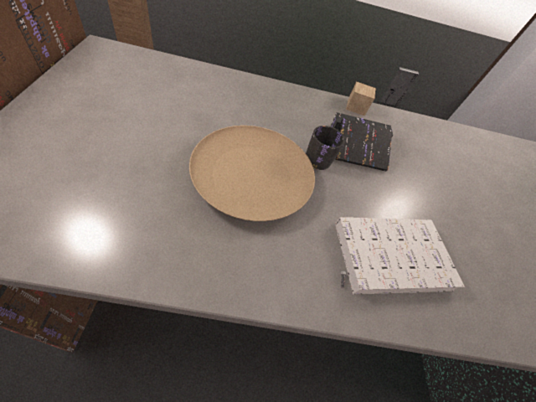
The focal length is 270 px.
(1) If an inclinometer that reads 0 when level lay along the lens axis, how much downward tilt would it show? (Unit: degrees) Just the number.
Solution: 53
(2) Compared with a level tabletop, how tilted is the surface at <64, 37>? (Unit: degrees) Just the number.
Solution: 90
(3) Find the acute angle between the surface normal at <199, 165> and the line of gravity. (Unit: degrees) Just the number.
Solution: 28
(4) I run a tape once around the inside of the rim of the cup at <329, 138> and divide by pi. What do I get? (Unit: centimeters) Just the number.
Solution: 6.0
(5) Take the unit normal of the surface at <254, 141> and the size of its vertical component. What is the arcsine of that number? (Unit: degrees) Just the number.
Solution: 67
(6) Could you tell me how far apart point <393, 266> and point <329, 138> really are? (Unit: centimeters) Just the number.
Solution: 28.7
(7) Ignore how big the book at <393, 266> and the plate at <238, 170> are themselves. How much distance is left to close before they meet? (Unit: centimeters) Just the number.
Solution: 6.4
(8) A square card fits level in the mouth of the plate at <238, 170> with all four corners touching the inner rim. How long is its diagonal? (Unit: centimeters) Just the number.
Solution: 23.5
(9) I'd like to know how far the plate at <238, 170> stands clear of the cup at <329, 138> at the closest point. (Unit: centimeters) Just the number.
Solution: 0.8
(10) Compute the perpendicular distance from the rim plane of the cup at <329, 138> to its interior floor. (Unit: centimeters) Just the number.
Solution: 6.2
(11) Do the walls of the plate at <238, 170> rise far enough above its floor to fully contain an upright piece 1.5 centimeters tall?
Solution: yep
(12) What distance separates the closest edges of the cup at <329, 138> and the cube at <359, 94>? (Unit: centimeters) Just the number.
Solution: 19.8
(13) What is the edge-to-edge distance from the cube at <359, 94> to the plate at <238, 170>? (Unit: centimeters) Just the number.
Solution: 25.0
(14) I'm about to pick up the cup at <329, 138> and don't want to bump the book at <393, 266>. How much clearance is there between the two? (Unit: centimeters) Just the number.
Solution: 13.0
